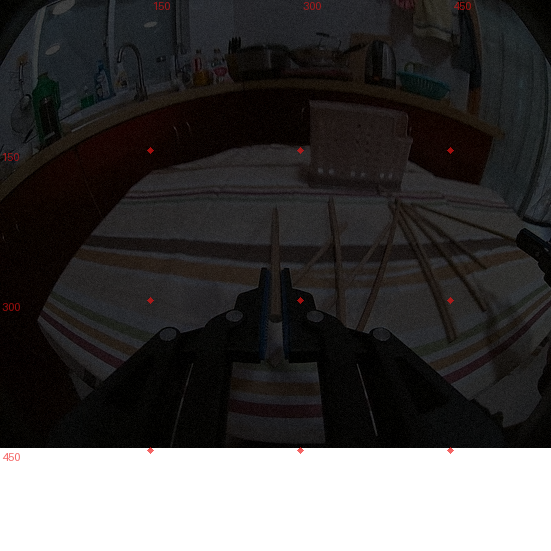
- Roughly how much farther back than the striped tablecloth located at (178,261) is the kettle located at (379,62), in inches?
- 14.3 in.
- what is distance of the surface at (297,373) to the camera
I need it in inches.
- 5.7 in.
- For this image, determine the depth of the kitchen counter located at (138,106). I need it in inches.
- 20.3 in.
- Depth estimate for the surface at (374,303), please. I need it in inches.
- 7.6 in.
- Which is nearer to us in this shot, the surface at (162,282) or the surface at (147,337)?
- The surface at (147,337).
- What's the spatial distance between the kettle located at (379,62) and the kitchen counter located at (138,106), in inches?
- 36.6 in.
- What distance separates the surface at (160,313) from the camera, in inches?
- 7.4 in.
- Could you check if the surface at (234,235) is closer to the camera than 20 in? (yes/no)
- Yes.
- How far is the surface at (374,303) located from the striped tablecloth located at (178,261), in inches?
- 9.3 in.
